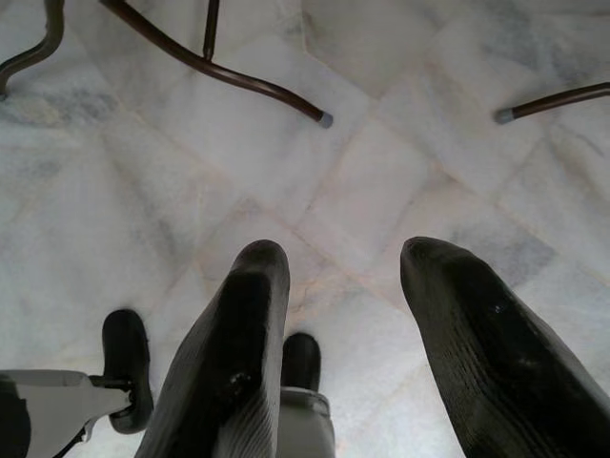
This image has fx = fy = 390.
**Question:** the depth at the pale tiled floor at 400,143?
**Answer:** About 72.5 cm

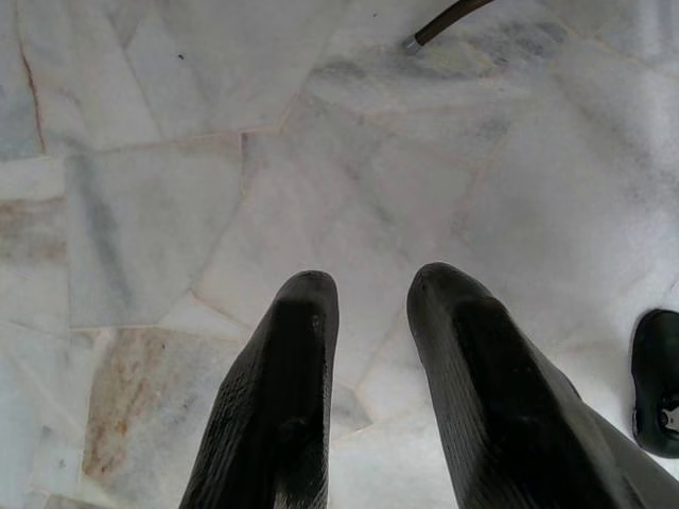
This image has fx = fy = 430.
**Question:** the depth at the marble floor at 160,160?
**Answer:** About 80.0 cm

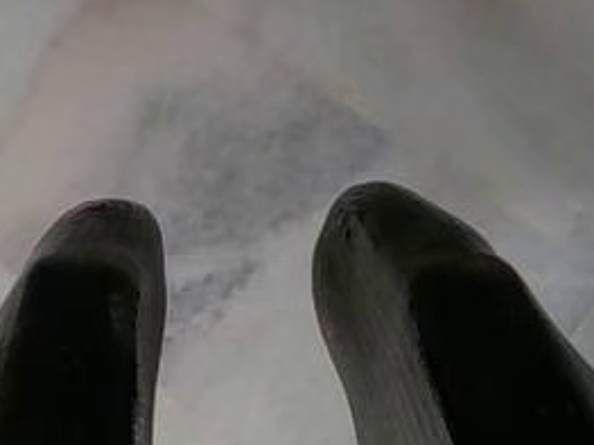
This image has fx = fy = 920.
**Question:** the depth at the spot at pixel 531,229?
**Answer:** About 68.4 cm

